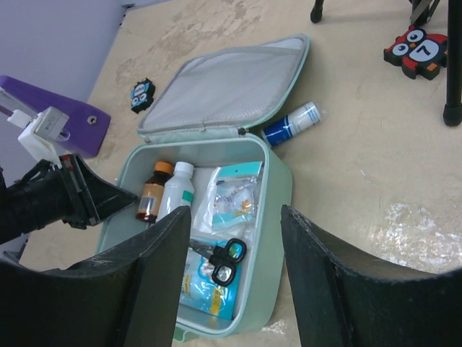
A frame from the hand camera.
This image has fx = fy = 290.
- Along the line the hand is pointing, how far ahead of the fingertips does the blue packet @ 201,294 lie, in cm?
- 3.5 cm
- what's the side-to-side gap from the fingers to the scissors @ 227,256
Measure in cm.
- left: 1.1 cm
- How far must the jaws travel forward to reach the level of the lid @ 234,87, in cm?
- 27.3 cm
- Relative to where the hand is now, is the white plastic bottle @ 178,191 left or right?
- left
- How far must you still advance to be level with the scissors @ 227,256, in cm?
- 7.0 cm
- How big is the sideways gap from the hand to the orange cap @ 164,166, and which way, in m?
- left: 0.115 m
